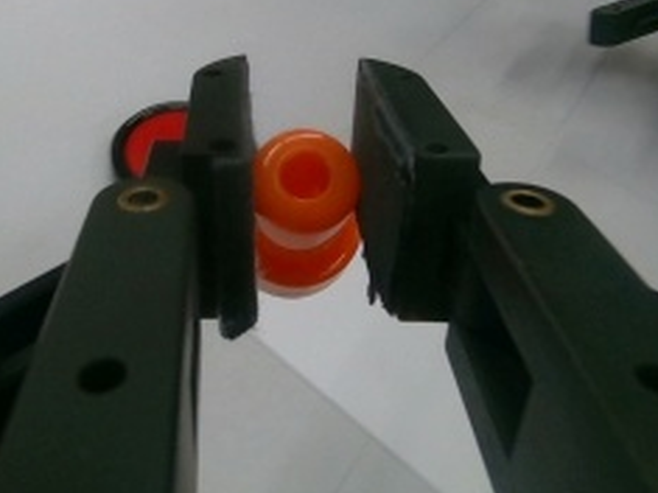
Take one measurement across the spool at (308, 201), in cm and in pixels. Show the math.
Actual size ≈ 3.1 cm
Opposite edges: (308, 130), (308, 292)
Size in pixels = 292 - 130 = 162 px
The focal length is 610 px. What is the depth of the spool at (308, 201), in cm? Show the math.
Distance from the camera = focal length × actual size / size in pixels = 610 × 3.1 / 162 = 11.7 cm
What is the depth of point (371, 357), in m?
0.236
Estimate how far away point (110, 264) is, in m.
0.064
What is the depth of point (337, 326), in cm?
24.3
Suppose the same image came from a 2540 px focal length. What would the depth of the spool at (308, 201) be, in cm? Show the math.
Distance from the camera = focal length × actual size / size in pixels = 2540 × 3.1 / 162 = 48.6 cm
